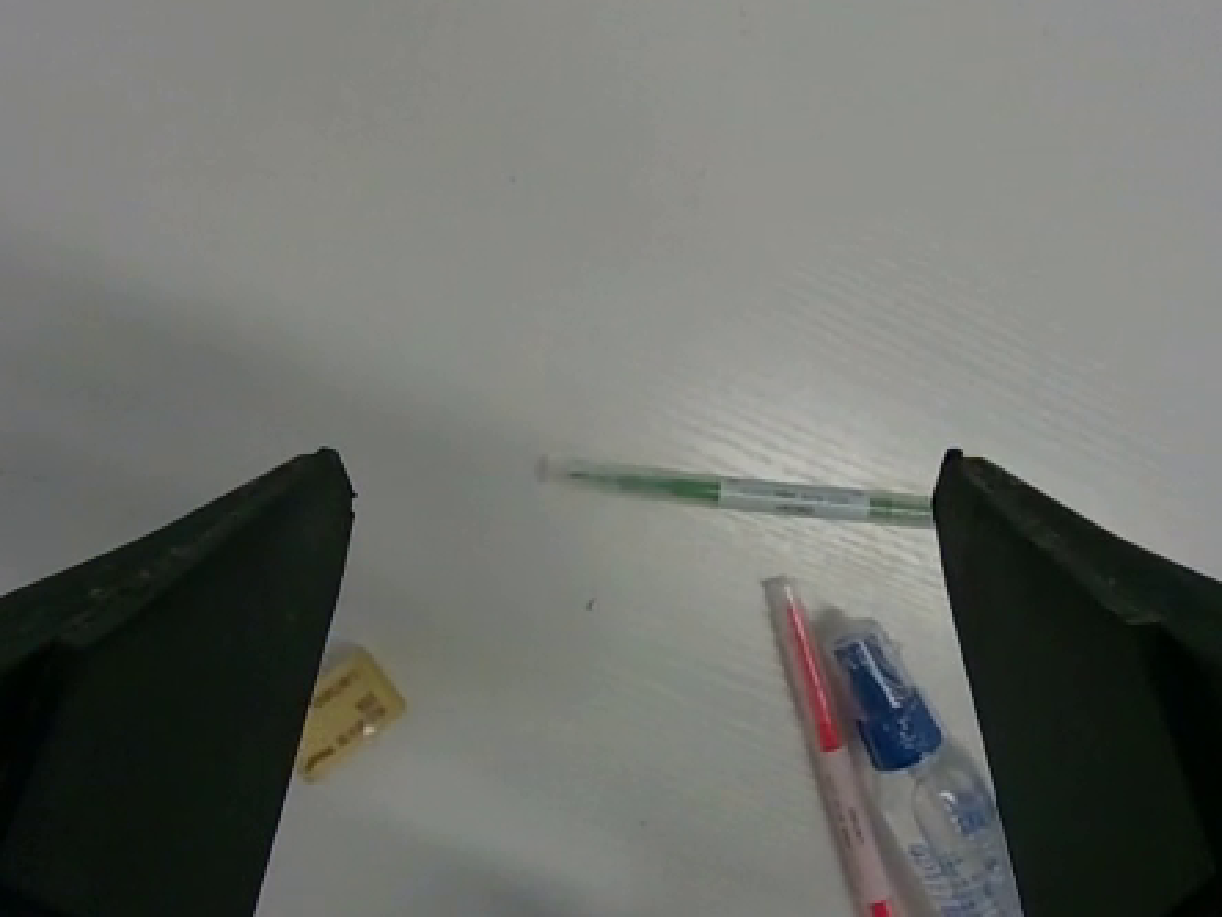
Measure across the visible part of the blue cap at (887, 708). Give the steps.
Physical span ≈ 4.2 cm
Edge pixels: (848, 631), (915, 764)
Apparent span = sqrt((915 - 848)^2 + (764 - 631)^2) = 149 px
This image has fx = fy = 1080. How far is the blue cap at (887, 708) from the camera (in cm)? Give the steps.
Distance from the camera = focal length * physical span / apparent span = 1080 * 4.2 / 149 = 30.4 cm
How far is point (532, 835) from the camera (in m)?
0.318
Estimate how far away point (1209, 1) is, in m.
0.381
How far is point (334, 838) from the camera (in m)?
0.309
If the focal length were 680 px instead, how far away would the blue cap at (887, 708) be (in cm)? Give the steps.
Distance from the camera = focal length * physical span / apparent span = 680 * 4.2 / 149 = 19.2 cm
